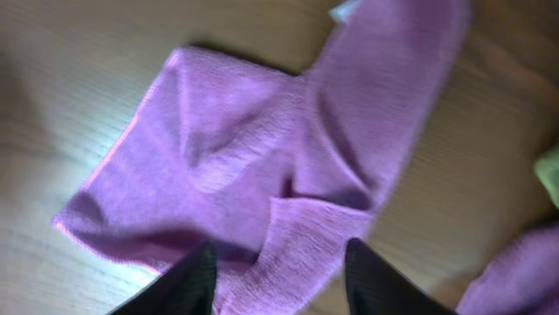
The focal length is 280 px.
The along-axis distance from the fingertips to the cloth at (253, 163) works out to 12 centimeters.
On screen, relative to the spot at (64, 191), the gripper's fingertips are lower.
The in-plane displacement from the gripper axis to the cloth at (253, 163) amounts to 2 centimeters left and 2 centimeters down.
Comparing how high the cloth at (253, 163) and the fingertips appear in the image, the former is higher.
